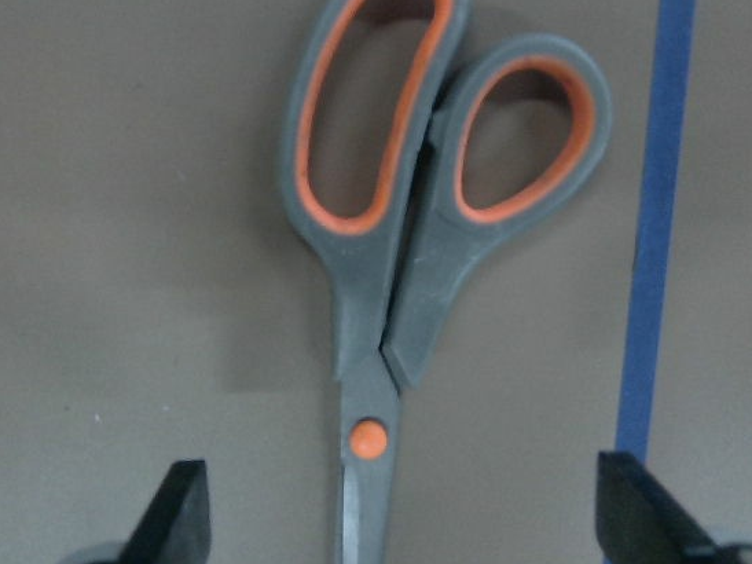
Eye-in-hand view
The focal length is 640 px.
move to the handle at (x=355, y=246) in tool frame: left 0.011 m / up 0.056 m / back 0.001 m
